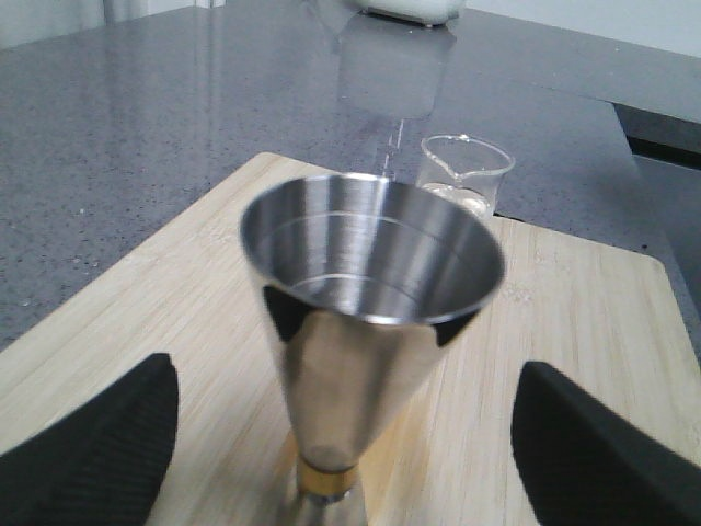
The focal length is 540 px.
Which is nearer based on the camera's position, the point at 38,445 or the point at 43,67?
the point at 38,445

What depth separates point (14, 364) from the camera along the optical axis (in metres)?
0.201

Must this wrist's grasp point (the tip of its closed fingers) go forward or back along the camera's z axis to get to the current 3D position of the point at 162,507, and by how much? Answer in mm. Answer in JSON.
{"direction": "forward", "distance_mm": 49}

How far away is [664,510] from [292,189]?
80mm

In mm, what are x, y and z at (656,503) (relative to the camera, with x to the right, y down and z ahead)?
(38, 33, 68)

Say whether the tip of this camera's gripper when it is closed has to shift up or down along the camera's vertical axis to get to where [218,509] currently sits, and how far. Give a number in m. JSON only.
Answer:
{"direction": "down", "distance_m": 0.049}

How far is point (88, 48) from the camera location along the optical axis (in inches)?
22.76

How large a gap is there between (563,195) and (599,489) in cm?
40.4

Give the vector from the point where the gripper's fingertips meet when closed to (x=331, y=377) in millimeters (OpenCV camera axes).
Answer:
(-3, -10, -26)

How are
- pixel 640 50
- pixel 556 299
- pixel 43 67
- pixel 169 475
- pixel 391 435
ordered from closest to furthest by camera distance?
pixel 169 475, pixel 391 435, pixel 556 299, pixel 43 67, pixel 640 50

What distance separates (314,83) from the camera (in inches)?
23.78

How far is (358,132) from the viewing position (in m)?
0.502

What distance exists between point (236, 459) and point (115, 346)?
0.234 feet

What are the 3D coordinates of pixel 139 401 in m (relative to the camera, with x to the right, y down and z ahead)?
(-0.036, 0.027, 0.092)

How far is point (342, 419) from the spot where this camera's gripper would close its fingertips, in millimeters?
17

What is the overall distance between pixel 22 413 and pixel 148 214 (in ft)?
0.543

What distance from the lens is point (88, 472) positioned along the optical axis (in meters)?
0.076

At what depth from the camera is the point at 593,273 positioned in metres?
0.317

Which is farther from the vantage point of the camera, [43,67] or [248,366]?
[43,67]

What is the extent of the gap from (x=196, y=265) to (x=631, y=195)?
38.8cm

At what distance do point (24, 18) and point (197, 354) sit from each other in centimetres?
51.8

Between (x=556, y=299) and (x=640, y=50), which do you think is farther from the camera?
(x=640, y=50)

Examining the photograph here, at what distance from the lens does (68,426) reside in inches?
3.25

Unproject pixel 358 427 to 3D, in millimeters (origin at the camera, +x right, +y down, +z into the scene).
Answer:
(1, 35, 103)

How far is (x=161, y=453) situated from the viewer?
0.337ft

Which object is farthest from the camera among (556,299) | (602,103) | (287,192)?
(602,103)

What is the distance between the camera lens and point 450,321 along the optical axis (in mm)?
82
